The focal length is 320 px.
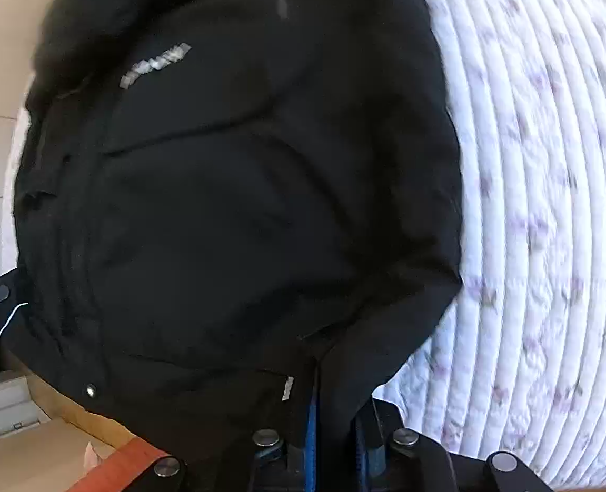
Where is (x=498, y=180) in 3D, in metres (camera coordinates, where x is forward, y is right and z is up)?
(0.145, 0.101, 0.038)

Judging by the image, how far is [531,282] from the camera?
138 millimetres

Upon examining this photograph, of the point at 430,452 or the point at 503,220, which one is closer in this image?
the point at 430,452

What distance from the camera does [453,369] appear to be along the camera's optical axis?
0.515 ft

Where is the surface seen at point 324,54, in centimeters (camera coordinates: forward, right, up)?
(13.3, 0.8, 9.1)

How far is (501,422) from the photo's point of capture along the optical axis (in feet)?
0.467

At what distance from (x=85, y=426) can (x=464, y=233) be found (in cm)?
267.9

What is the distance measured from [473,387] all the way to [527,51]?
20.6 centimetres

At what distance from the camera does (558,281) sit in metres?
0.131

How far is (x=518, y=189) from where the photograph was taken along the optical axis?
0.140 meters

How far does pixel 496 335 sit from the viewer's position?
0.146 meters

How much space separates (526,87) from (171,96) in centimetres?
19.9

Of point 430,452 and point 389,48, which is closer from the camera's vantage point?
point 430,452

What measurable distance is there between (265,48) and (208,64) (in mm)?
36

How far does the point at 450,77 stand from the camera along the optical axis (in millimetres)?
152

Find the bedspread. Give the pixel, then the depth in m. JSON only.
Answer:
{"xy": [595, 205], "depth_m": 0.120}

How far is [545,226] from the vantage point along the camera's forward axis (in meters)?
0.134
